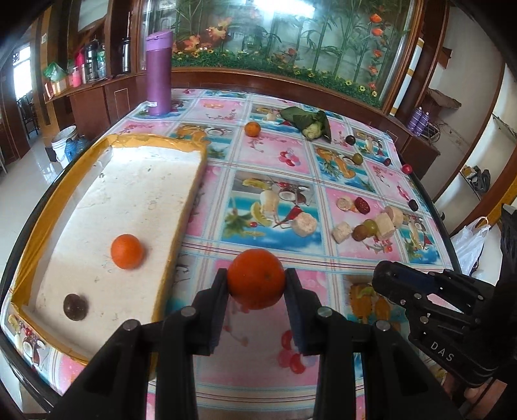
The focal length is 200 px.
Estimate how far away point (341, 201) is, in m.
0.27
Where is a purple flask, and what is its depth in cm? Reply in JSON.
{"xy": [157, 92], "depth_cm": 34.6}
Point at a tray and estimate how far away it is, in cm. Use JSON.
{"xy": [137, 185], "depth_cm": 24.0}
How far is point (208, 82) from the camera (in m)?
1.00
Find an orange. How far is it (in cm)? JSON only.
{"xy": [255, 276], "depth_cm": 10.0}
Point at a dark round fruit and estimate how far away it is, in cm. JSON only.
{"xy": [359, 234], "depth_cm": 23.8}
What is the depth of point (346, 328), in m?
0.06
